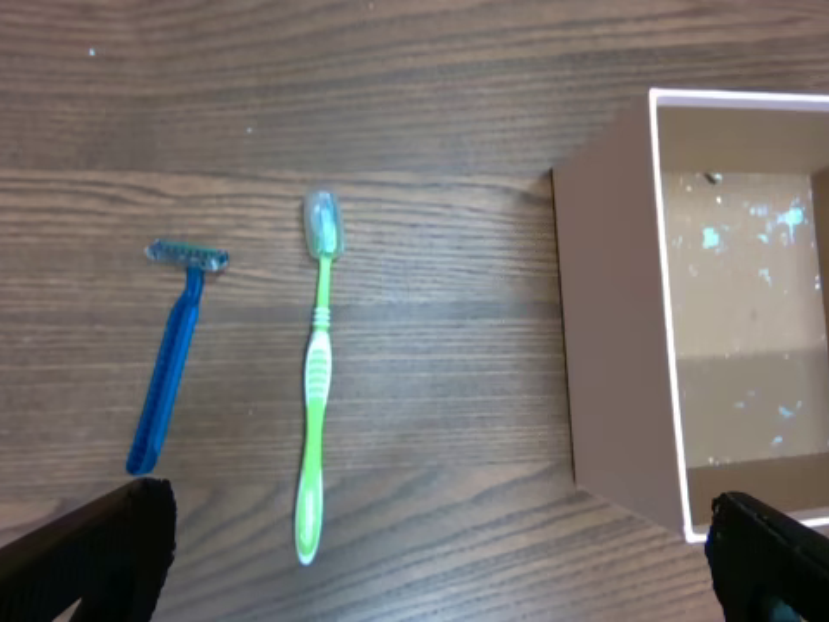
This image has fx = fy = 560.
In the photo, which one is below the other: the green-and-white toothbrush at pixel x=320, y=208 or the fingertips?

the fingertips

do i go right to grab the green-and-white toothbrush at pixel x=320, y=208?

no

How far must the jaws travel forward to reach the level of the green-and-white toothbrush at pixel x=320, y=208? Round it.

~20 centimetres

